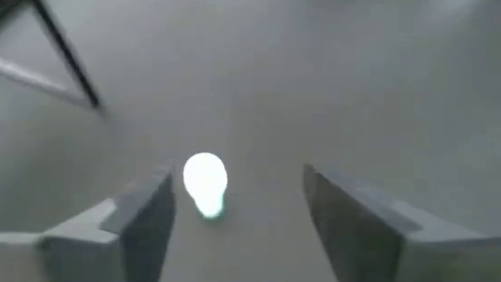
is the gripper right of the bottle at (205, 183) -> Yes.
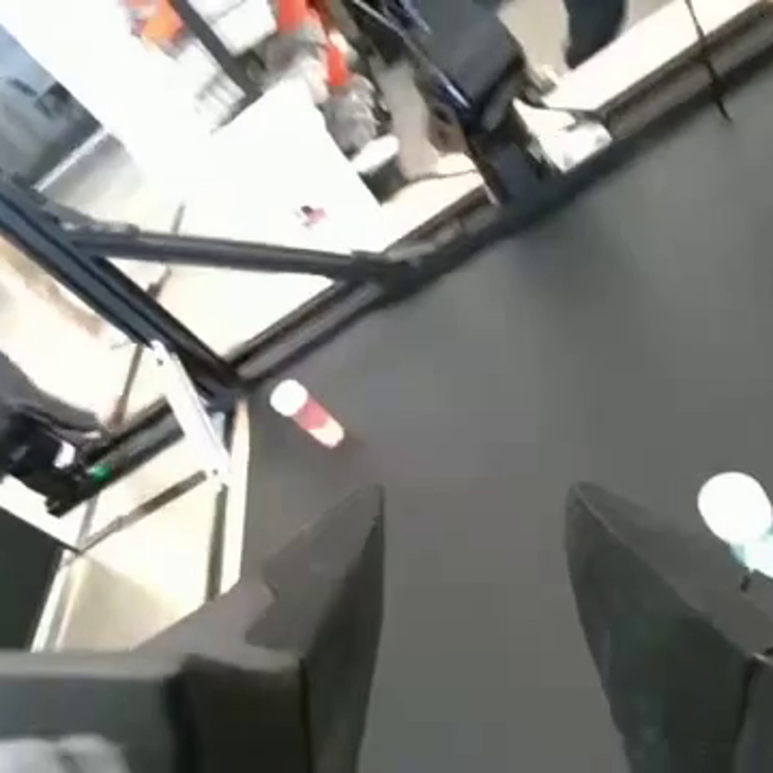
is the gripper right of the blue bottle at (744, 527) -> No.
